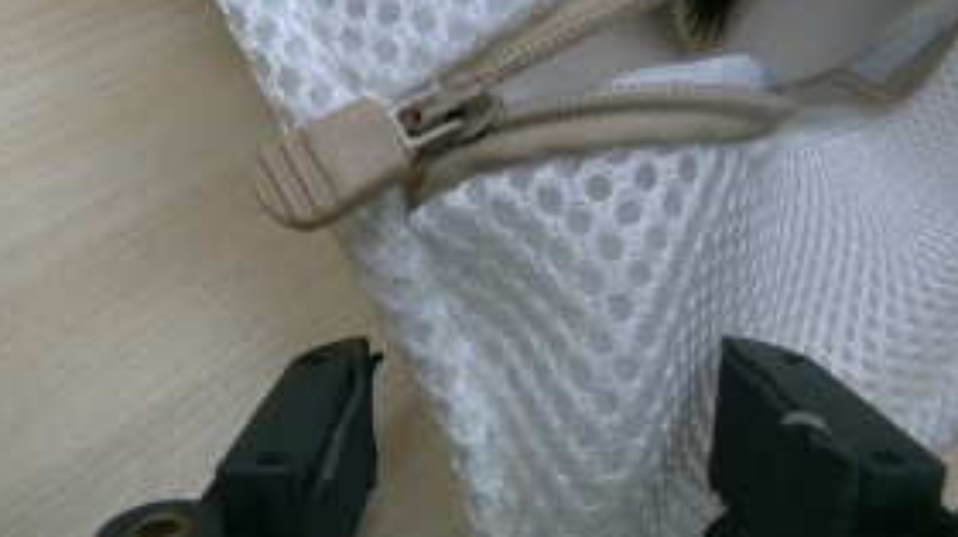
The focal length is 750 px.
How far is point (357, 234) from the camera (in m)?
0.094
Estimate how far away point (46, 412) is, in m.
0.113
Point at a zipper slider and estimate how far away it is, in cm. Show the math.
Location: (350, 155)
Edge pixels: (357, 105), (395, 181)
Size in the image = √((395 − 357)² + (181 − 105)²) = 85 px
True size ≈ 1.0 cm
Depth = focal length × true size / size in the image = 750 × 1.0 / 85 = 8.8 cm
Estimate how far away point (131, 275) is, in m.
0.125
